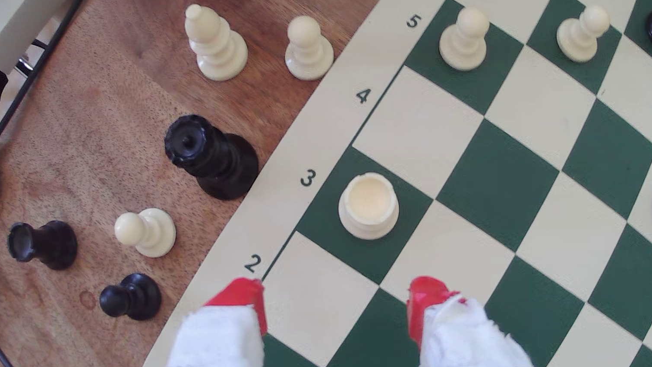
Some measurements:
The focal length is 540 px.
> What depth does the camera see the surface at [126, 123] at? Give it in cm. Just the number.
20.2
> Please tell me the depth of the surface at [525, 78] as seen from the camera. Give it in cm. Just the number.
19.3
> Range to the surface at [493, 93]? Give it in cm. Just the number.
19.3
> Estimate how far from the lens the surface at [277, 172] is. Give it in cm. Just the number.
19.5
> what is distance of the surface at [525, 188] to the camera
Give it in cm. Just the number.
18.8
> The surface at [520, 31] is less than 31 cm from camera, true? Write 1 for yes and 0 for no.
1
